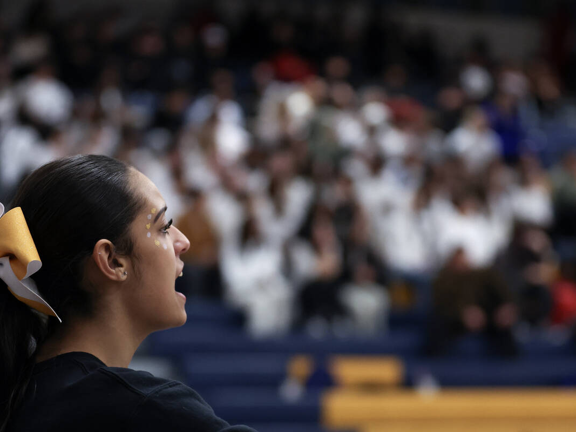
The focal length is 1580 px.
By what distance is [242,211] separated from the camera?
13849 millimetres

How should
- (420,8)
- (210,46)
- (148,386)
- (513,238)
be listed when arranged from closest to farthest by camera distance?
(148,386) → (513,238) → (210,46) → (420,8)

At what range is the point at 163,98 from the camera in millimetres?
17271

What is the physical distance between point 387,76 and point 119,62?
16.8 feet

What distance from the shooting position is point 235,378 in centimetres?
1245

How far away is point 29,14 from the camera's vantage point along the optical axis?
17681mm

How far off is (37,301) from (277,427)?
30.9 feet

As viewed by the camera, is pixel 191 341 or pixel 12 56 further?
pixel 12 56

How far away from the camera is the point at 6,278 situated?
2.53 metres

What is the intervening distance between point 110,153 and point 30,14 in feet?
14.5

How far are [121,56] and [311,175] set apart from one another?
15.0ft

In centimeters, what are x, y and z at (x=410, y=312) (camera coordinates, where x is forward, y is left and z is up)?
(1441, -111, -88)

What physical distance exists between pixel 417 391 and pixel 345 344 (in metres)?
0.74

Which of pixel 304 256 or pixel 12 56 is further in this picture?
pixel 12 56

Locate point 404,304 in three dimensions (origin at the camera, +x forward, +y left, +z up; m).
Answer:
(14.69, -1.08, -0.82)

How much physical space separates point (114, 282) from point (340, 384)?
10302 millimetres

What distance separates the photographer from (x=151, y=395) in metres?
2.31

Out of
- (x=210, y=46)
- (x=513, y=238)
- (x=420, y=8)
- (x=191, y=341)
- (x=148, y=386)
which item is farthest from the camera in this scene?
(x=420, y=8)

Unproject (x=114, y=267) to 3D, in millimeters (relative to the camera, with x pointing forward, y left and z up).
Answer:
(2580, 284, -84)

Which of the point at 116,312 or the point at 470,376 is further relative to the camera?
the point at 470,376

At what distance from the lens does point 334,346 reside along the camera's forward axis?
43.0ft

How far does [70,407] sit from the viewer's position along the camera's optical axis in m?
2.33

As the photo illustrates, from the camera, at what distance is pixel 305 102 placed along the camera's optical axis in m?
17.3
